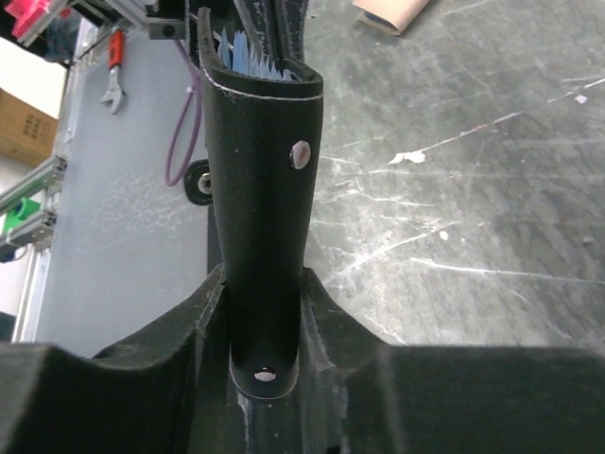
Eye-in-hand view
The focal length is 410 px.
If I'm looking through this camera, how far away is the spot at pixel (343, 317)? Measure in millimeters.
96 millimeters.
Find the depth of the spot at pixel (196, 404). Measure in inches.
2.9 inches.
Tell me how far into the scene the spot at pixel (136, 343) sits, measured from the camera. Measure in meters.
0.077 meters.
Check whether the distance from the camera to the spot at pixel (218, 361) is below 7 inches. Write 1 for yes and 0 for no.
1
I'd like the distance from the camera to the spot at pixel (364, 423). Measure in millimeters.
42 millimeters.
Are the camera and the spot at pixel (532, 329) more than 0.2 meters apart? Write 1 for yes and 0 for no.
1
